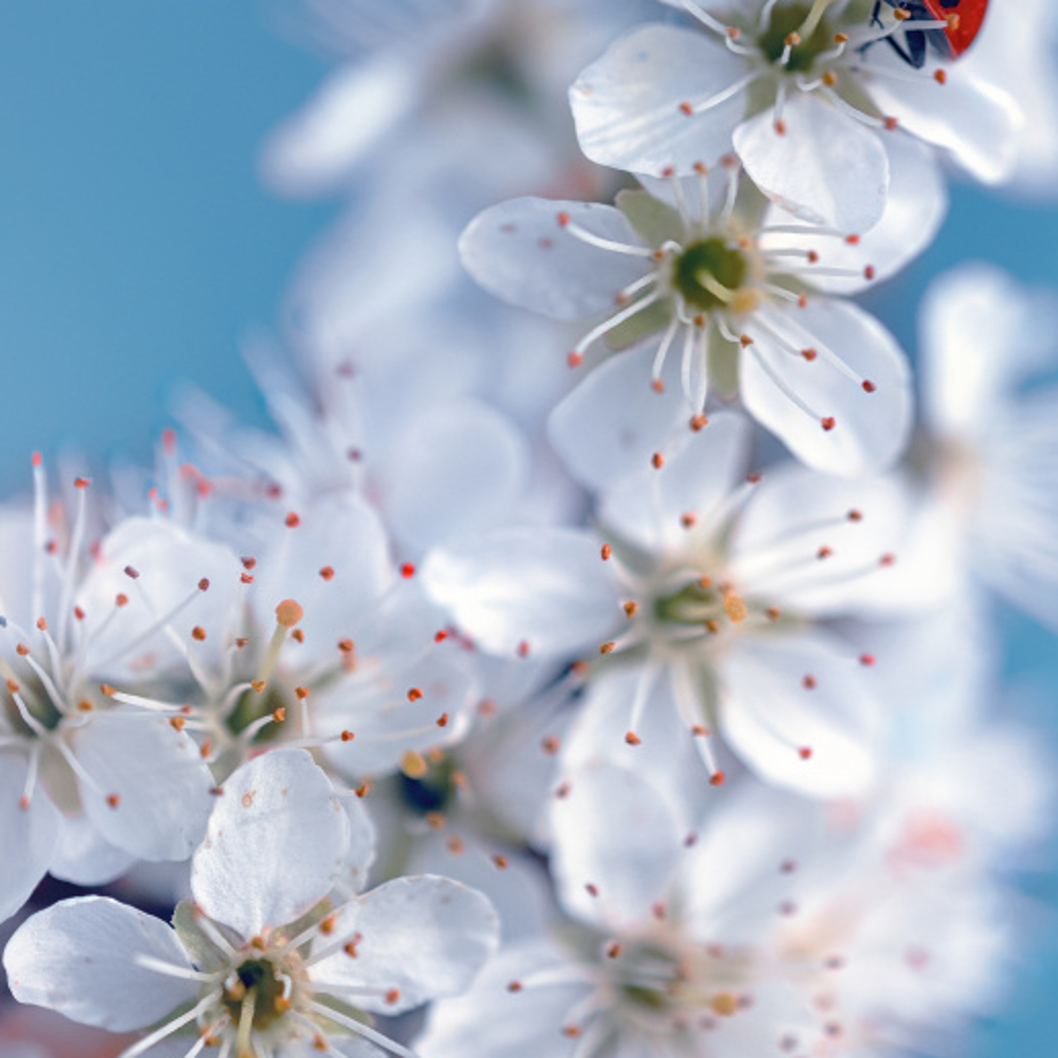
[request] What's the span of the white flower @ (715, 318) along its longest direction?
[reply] approx. 1.4 centimeters
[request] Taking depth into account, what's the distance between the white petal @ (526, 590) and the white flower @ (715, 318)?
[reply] approx. 1.1 centimeters
